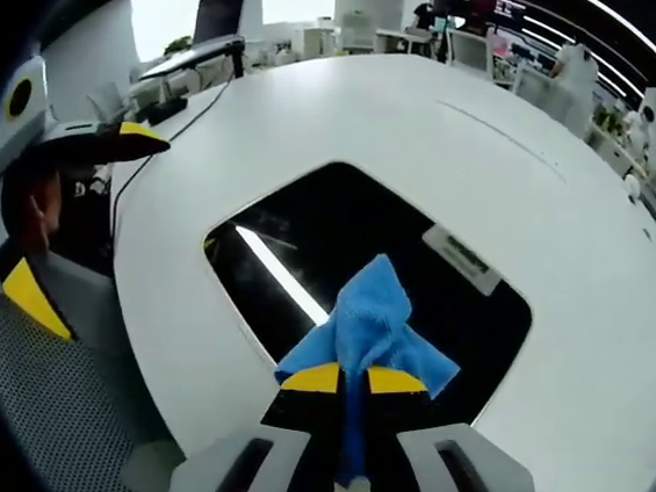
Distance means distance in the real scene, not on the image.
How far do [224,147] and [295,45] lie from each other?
4.95 m

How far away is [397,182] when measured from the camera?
0.740 ft

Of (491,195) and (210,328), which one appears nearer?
(210,328)

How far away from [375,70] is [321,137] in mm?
447

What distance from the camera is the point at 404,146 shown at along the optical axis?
10.57 inches

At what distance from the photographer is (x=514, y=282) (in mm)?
158

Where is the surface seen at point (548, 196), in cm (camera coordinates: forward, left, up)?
(23.0, -30.1, 7.2)

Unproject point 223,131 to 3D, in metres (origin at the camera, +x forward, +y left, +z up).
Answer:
(0.307, 0.154, 0.167)

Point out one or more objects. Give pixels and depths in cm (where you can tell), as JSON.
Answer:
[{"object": "dark rectangular mirror", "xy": [338, 251]}, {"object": "blue cleaning cloth", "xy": [370, 327], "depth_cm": 10.6}, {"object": "label", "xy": [462, 254], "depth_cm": 17.0}]

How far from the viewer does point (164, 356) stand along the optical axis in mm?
130

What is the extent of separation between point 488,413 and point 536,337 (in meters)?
0.08

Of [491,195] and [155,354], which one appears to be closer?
[155,354]

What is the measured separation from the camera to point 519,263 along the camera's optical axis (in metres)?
0.17

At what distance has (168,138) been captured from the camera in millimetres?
322

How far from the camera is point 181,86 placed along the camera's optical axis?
2.40 metres

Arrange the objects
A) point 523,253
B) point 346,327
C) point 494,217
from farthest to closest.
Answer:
1. point 494,217
2. point 523,253
3. point 346,327

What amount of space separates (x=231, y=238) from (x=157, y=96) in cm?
212.6

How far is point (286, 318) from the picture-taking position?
14.5 cm
